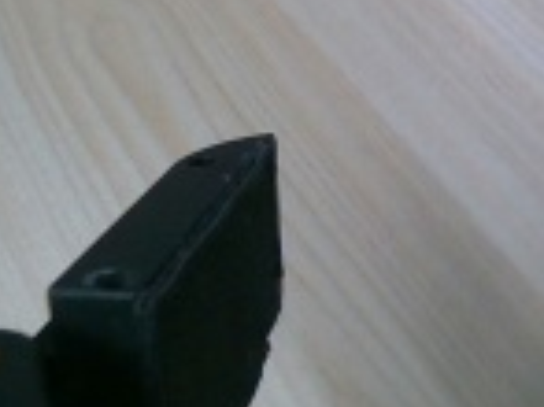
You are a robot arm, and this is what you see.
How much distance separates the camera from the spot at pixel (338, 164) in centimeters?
Approximately 17.0 cm.
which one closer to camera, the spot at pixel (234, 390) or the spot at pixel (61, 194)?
The spot at pixel (234, 390) is nearer.
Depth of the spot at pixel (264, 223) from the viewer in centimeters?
About 9.4 cm.
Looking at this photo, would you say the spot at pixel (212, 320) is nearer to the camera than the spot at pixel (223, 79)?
Yes.
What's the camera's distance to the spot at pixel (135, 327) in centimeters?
Roughly 7.1 cm from the viewpoint.
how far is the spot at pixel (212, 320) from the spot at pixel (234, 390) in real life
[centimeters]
Straight line: 1.0 cm.
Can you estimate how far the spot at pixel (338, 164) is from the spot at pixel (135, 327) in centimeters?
approx 10.4 cm
